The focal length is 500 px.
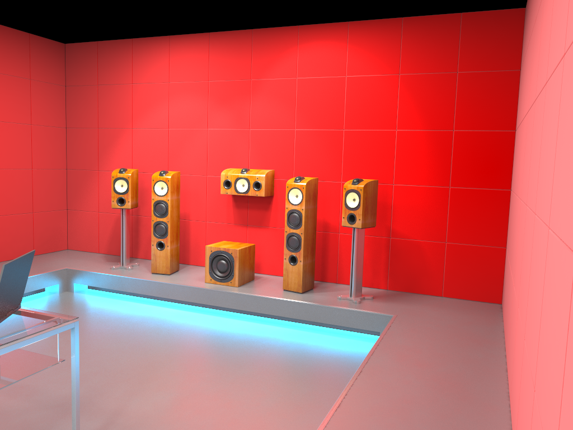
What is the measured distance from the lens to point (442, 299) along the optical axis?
4448 mm

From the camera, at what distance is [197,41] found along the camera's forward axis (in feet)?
17.3

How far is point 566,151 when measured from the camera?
1235mm

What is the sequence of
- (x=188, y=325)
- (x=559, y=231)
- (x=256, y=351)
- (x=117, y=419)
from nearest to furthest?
1. (x=559, y=231)
2. (x=117, y=419)
3. (x=256, y=351)
4. (x=188, y=325)

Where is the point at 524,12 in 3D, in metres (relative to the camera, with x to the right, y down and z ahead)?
(1.95, -1.66, 4.08)

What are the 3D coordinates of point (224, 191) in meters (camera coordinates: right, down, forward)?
(-0.63, -0.24, 5.03)

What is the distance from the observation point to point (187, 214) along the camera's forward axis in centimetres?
549

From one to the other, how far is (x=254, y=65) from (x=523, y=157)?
2.97m

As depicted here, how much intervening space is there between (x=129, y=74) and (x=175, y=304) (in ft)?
8.76

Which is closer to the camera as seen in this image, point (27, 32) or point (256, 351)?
point (256, 351)

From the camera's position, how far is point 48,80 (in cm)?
578

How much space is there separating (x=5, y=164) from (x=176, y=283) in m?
2.39

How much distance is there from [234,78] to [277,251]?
184cm

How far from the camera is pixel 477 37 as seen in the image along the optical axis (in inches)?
167

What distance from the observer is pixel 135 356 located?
357 centimetres

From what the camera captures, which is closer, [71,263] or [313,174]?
[313,174]

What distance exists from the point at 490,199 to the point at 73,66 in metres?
4.89

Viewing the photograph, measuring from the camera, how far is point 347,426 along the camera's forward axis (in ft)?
7.30

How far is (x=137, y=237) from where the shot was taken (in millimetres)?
5782

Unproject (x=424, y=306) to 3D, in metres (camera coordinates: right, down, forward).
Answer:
(1.17, 0.77, 4.20)

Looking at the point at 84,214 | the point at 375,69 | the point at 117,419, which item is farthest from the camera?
the point at 84,214

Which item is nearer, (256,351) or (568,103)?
(568,103)

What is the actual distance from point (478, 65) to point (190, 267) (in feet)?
11.3
